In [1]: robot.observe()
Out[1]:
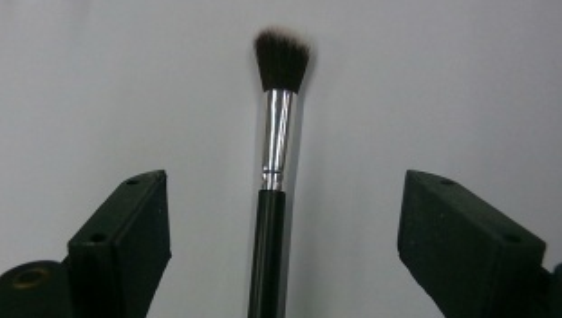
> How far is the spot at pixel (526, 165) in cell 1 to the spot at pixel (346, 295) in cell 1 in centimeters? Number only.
9
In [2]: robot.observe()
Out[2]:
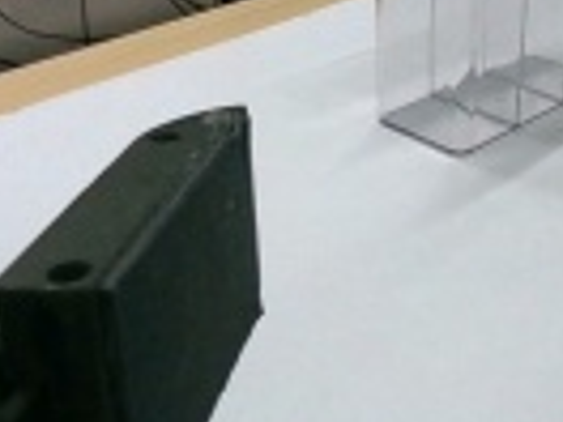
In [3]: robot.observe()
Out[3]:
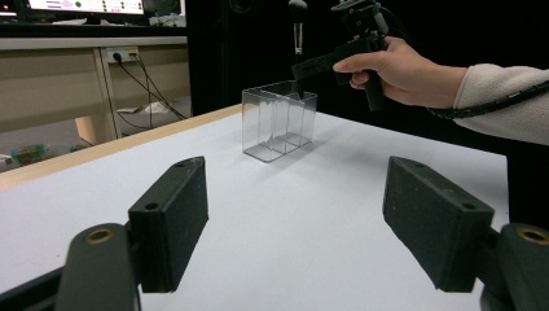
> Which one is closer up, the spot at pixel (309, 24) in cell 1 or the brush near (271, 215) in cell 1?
brush near (271, 215) in cell 1
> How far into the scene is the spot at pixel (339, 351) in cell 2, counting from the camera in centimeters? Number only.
32
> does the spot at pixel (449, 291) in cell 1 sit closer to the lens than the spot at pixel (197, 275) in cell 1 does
Yes.
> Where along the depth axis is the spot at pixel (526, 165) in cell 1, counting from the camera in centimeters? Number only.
16
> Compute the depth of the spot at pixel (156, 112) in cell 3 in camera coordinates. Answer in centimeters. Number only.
228
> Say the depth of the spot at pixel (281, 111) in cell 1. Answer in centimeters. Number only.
19
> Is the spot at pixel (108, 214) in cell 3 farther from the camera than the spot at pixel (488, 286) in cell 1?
Yes.
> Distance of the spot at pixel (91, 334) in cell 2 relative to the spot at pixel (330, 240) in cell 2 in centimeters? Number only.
31
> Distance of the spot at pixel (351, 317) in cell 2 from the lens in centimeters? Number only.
34
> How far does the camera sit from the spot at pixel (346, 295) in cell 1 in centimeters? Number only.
16
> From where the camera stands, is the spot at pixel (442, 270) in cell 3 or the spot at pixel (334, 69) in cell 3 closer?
spot at pixel (442, 270) in cell 3
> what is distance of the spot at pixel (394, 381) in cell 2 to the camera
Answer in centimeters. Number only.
31
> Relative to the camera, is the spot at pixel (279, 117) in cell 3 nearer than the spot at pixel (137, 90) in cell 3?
Yes.
